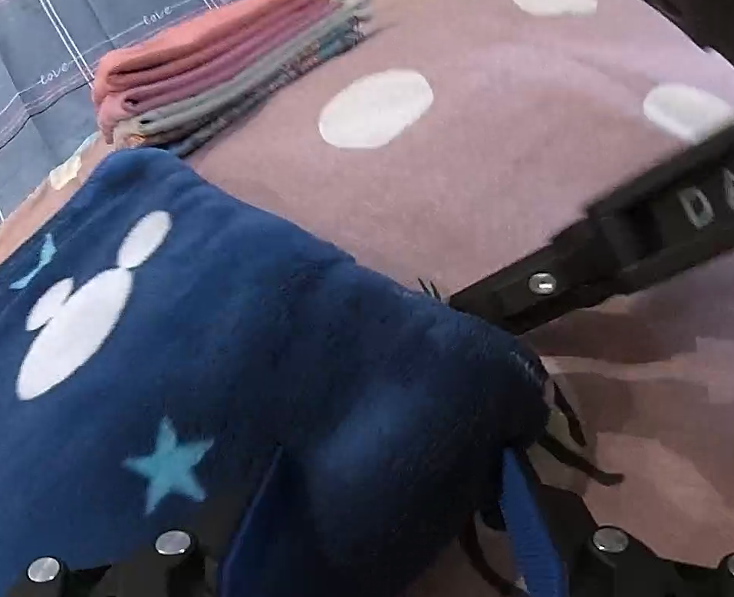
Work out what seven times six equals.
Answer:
Seven times six equals 42.
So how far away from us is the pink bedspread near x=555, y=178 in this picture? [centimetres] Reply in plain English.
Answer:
The pink bedspread near x=555, y=178 sits 19.3 cm from the camera.
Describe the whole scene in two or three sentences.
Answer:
Black gripper parts are around a navy cloth printed with white and teal shapes, which lies on a pink fabric with white spots. A stack of folded cloths in orange, pink and grey sits near the top left. Behind the stack is a blue-grey fabric with white lines and the word "love" on it.
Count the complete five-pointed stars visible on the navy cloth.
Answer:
One star
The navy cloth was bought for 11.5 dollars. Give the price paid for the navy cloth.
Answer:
11.5 dollars
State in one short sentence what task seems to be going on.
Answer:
Robotic grippers seem to be handling or folding a soft cloth.
